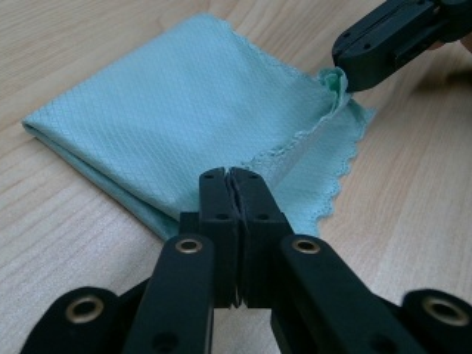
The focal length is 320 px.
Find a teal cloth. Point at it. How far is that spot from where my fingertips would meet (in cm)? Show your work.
Where the fingertips would meet: pixel (223, 198), depth ≈ 11.4 cm
Teal cloth: pixel (196, 106), depth ≈ 15.6 cm
Forward = object depth - fingertip depth = 15.6 - 11.4 = 4.2 cm
Right of the fingertips ≈ -0.9 cm
Down from the fingertips ≈ -4.2 cm
Straight-line distance = √(forward² + right² + down²) = √(4.2² + (-0.9)² + (-4.2)²) = 6.0 cm
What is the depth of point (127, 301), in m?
0.063
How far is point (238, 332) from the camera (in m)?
0.107
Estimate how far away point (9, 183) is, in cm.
12.6
